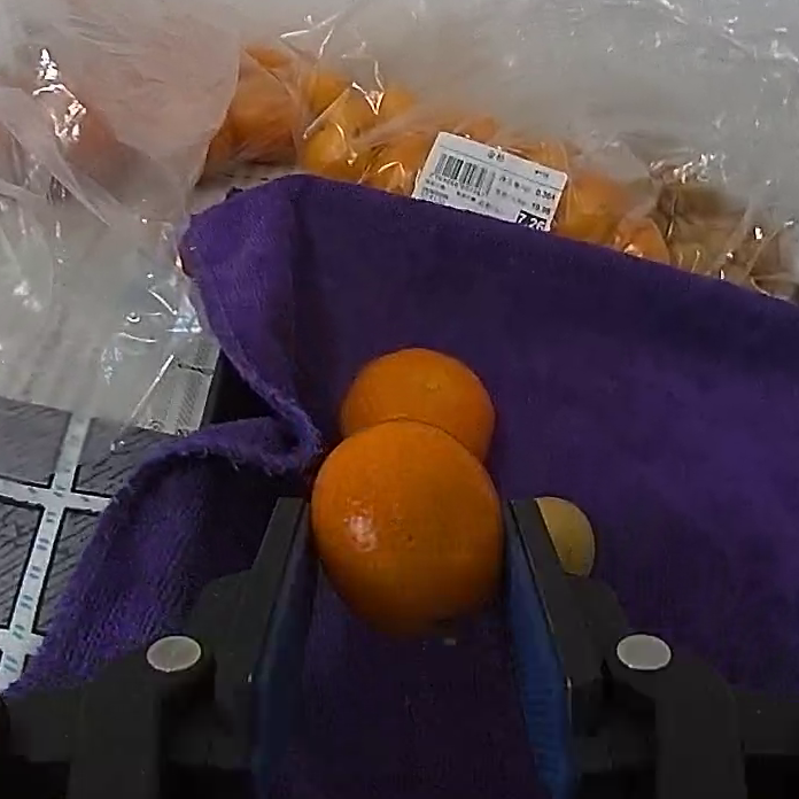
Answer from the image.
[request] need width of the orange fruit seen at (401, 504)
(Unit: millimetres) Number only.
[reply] 29
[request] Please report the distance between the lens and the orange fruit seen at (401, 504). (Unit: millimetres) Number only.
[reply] 103
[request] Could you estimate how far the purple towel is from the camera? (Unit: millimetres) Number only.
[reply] 243
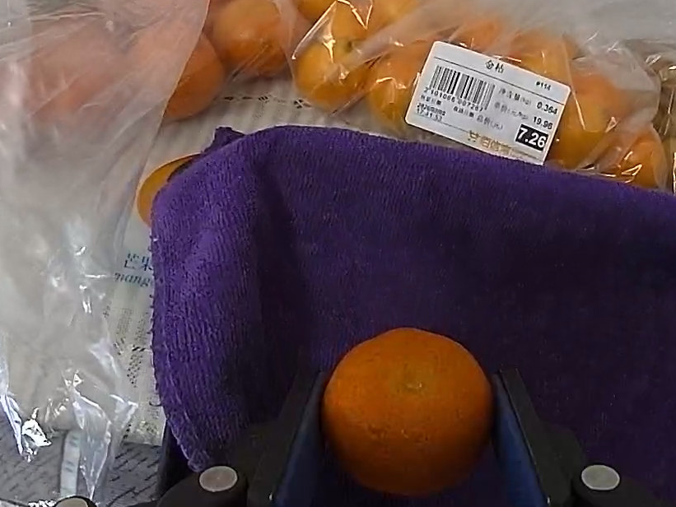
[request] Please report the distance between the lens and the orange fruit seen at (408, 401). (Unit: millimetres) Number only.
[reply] 101
